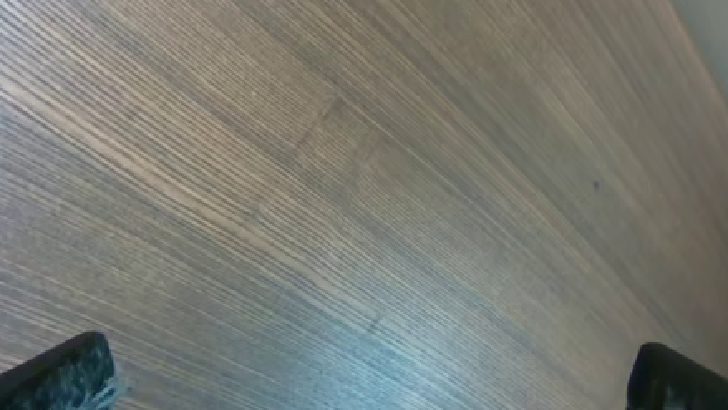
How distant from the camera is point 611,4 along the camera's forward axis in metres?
0.42

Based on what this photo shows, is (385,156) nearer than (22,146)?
No

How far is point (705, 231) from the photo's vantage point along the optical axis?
0.53 metres

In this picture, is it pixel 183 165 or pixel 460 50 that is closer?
pixel 183 165

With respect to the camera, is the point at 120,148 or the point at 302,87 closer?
the point at 120,148

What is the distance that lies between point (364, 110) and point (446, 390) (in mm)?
196

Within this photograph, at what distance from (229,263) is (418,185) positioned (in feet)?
0.41

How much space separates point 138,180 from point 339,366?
15.4 cm

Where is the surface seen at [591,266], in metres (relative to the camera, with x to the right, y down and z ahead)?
(0.186, 0.050, 0.437)

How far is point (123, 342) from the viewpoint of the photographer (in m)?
0.26

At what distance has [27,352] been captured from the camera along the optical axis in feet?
0.77

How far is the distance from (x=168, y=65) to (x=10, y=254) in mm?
105

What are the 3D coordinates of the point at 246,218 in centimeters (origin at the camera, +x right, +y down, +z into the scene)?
(-6.0, 0.7, 27.9)

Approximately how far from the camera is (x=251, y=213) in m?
0.28

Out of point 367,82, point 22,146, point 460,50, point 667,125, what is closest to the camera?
point 22,146

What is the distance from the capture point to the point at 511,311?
15.41 inches

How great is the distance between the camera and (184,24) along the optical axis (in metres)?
0.25

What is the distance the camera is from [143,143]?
0.25m

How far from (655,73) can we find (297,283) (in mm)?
370

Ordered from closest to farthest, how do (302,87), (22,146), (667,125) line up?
(22,146)
(302,87)
(667,125)

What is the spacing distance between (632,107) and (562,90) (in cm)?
9.3

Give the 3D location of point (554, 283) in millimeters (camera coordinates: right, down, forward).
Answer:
(148, 60, 414)

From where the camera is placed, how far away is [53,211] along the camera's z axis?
0.768 ft
